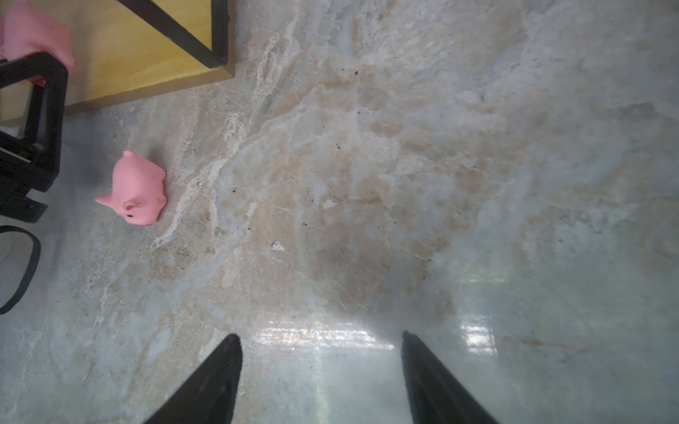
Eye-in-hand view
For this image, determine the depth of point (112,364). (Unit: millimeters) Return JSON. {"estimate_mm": 202}
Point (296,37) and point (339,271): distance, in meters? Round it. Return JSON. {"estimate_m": 0.14}
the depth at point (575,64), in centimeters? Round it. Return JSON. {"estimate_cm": 11}
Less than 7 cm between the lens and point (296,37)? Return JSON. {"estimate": false}
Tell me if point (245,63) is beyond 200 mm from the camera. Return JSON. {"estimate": false}
